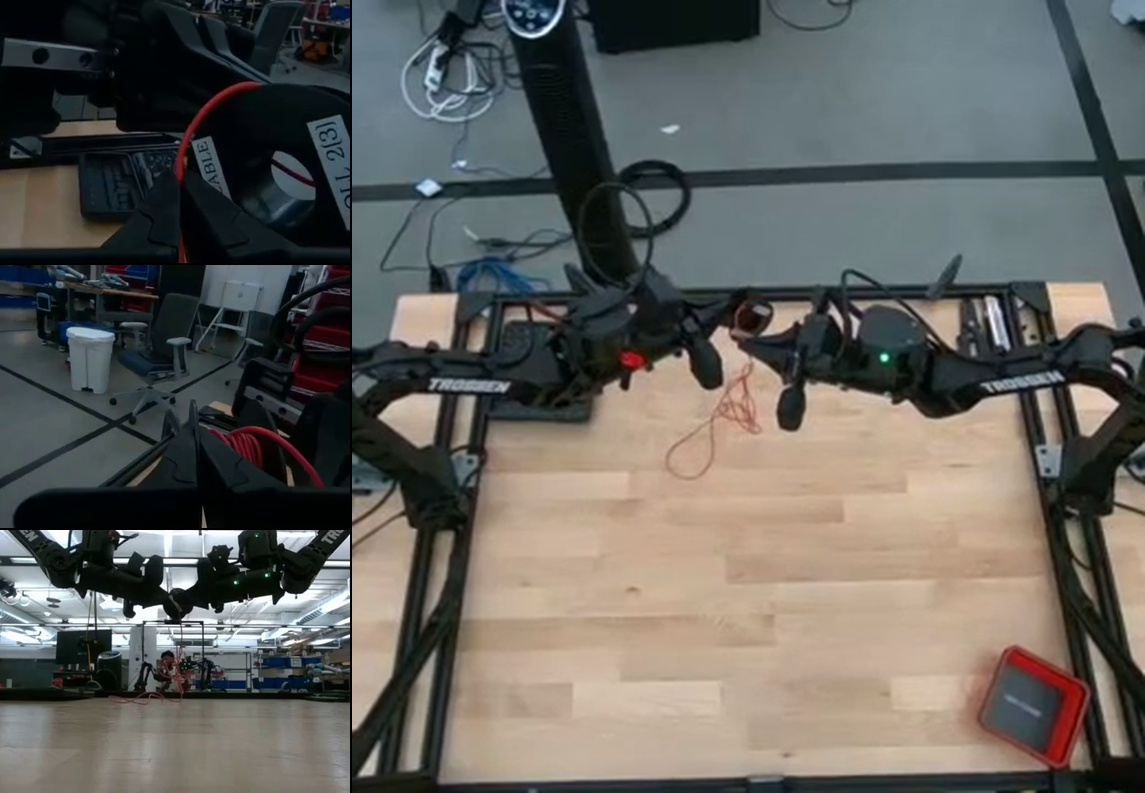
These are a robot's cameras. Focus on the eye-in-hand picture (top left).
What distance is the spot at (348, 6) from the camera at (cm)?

Around 503.0 centimeters

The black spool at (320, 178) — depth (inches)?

Around 4.5 inches

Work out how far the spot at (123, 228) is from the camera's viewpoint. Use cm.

Around 6.5 centimeters

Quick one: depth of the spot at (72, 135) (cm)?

Around 60.0 centimeters

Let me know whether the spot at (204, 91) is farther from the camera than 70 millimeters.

Yep

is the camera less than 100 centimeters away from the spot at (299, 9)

Nope

